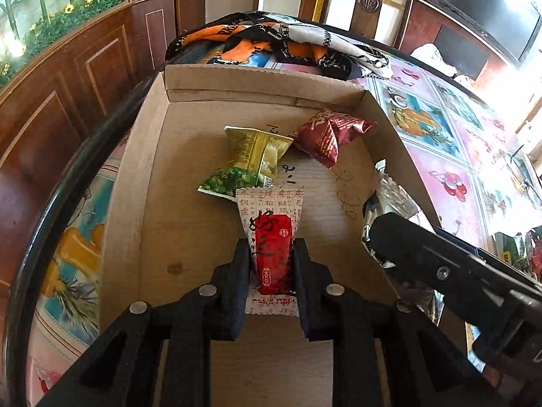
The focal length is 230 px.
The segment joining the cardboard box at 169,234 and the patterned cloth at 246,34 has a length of 290 millimetres.
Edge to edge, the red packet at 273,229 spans 17 millimetres.
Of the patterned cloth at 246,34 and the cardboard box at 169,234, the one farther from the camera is the patterned cloth.
